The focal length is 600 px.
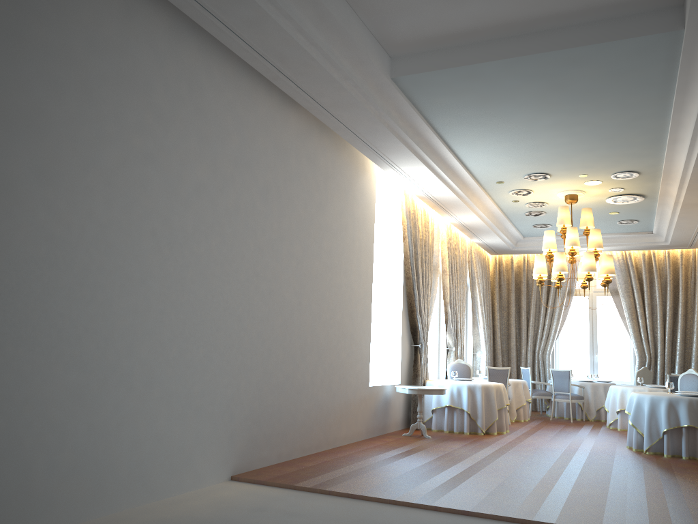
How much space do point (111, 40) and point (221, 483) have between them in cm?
404

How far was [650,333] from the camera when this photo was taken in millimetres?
14502

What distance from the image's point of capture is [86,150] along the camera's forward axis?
4462mm

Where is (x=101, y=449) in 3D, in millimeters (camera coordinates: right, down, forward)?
(-1850, 1402, 4512)

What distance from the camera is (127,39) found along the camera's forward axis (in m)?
4.86

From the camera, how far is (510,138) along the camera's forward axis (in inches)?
334

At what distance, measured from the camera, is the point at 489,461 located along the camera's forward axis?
7435mm

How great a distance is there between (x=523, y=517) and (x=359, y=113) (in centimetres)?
464

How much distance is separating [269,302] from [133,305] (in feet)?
6.65

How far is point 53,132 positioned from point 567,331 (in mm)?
20517

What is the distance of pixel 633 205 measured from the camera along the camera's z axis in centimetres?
1174

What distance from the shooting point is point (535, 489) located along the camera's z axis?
5908mm

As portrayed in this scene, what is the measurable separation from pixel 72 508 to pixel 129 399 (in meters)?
0.86

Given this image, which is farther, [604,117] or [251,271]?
[604,117]

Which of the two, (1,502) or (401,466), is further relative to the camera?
(401,466)

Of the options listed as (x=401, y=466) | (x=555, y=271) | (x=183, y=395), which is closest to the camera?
(x=183, y=395)

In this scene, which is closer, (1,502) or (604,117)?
(1,502)

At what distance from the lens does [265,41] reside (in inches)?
220

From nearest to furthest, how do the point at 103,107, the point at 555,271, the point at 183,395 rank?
1. the point at 103,107
2. the point at 183,395
3. the point at 555,271

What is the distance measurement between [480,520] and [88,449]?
306cm

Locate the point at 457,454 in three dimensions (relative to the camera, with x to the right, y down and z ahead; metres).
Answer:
(1.41, 2.51, 7.87)

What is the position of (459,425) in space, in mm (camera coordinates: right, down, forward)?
(1853, 2748, 10177)

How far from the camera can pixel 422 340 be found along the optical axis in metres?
10.9
